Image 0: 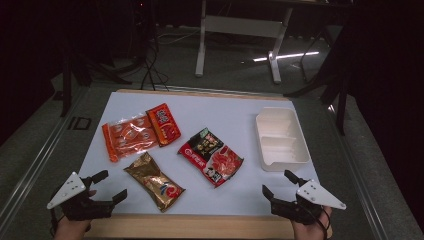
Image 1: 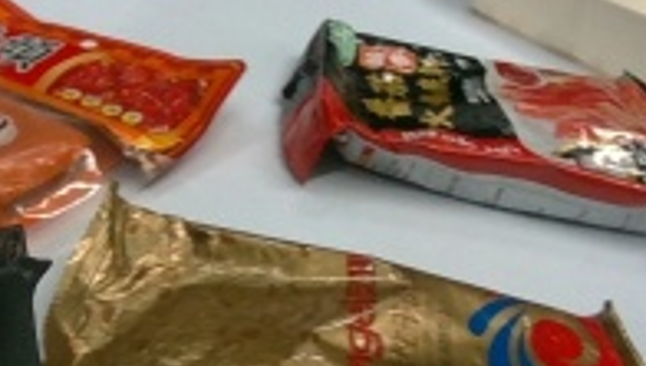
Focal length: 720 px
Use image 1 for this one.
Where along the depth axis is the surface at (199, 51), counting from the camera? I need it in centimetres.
43.3 cm

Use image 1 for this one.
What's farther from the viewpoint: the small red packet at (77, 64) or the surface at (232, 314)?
the small red packet at (77, 64)

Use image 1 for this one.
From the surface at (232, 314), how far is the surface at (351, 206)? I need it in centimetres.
11.9 cm

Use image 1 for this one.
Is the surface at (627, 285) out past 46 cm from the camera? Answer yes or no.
no

